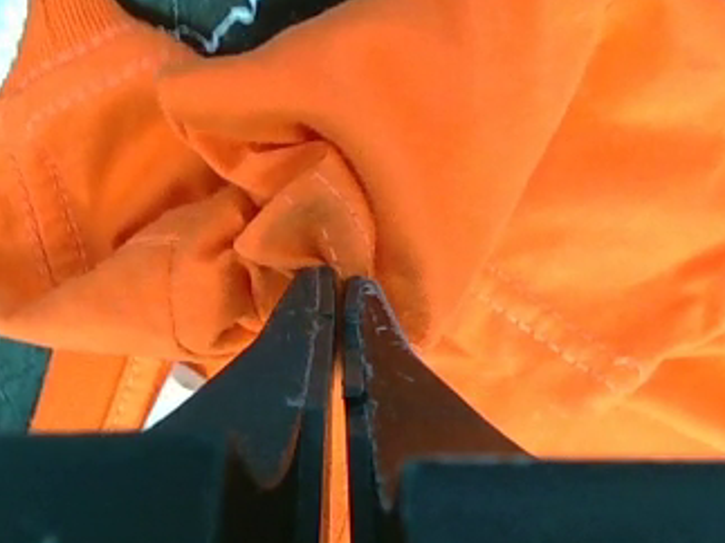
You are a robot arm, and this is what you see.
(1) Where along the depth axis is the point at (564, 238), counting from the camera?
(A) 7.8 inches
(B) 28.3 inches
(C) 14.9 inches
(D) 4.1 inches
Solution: (A)
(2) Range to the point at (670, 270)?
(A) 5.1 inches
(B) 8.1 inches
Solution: (B)
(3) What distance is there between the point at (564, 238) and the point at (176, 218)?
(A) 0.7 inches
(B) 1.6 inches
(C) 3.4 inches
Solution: (C)
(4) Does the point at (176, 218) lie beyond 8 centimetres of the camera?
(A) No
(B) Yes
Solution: (B)
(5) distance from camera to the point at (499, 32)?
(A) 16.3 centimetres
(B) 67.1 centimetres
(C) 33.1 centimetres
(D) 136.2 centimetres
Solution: (A)
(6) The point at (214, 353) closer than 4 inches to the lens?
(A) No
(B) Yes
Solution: (A)
